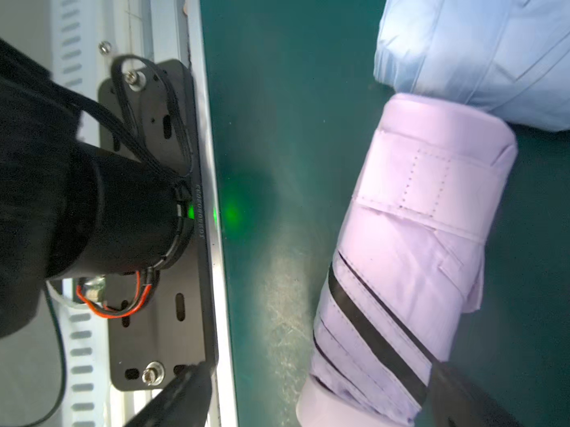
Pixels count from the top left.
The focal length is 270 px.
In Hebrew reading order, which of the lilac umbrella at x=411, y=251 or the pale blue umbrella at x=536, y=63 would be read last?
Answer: The lilac umbrella.
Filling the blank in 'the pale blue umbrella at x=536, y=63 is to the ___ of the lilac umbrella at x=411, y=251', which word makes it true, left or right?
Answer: Right.
